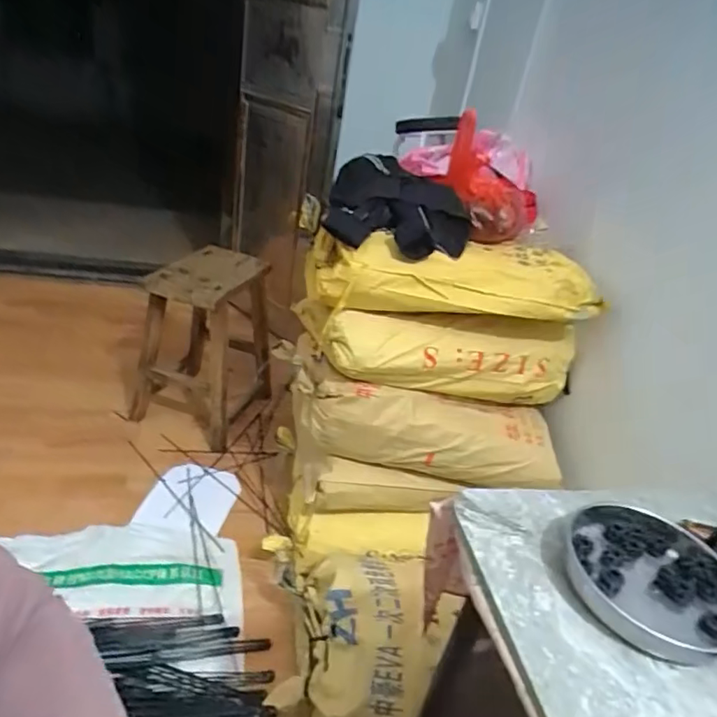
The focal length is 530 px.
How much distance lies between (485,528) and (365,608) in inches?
24.00

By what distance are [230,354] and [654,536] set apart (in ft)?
5.808

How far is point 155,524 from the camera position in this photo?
55.85 inches

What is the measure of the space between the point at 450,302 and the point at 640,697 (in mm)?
836

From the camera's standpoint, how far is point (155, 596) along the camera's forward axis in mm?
1234

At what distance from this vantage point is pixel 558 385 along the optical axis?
132.7cm

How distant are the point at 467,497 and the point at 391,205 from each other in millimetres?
833

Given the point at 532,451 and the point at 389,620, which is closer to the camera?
the point at 389,620

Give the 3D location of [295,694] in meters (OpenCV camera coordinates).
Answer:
(-0.115, 0.610, 0.970)

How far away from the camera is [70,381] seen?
6.725 feet

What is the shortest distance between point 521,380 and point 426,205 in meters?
0.470

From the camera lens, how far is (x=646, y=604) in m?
0.458

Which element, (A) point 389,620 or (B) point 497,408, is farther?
(B) point 497,408

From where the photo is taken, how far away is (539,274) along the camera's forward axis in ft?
3.998

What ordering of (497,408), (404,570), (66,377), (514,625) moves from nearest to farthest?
(514,625)
(404,570)
(497,408)
(66,377)

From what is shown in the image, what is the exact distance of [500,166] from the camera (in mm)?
1579

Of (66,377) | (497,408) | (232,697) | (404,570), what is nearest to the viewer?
(232,697)

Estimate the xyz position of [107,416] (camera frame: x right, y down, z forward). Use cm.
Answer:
(-87.3, 20.3, 185.6)

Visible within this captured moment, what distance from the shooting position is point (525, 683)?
0.365m

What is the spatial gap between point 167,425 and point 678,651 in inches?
67.62

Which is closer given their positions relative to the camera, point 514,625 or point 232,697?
point 514,625

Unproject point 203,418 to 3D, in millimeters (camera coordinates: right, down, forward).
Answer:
(-553, 213, 1901)

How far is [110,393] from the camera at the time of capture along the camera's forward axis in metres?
2.034
